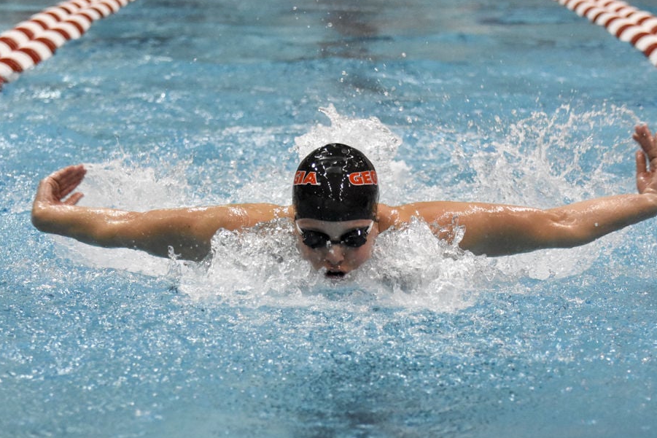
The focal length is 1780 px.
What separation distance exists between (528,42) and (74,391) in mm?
9510

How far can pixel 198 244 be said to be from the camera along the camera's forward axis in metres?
5.88

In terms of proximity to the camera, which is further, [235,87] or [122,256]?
[235,87]

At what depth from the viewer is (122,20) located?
51.4ft

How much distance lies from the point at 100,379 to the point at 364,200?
1002 mm

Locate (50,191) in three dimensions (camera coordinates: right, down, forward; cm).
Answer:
(-97, -10, 623)

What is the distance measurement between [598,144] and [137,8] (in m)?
8.32

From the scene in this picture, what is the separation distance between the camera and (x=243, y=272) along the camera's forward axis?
5.91 meters

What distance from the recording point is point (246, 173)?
8.50 meters

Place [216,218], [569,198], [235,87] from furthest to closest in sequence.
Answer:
[235,87]
[569,198]
[216,218]

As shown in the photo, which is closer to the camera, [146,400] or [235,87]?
[146,400]

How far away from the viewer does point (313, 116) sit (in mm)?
10346

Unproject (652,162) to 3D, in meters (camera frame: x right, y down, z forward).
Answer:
(1.15, -0.20, 6.31)

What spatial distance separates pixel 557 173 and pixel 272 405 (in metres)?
3.94

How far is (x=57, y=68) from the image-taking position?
40.8 ft

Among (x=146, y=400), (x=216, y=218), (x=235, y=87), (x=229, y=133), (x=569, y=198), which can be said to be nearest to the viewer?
(x=146, y=400)

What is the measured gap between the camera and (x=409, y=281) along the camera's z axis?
232 inches

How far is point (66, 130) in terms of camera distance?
9.84 meters

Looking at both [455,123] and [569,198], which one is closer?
[569,198]

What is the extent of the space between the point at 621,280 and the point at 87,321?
75.8 inches

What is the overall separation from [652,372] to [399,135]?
15.3ft

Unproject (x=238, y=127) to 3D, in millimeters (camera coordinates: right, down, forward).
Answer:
(-499, -507, 9886)

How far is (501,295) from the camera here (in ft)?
19.6
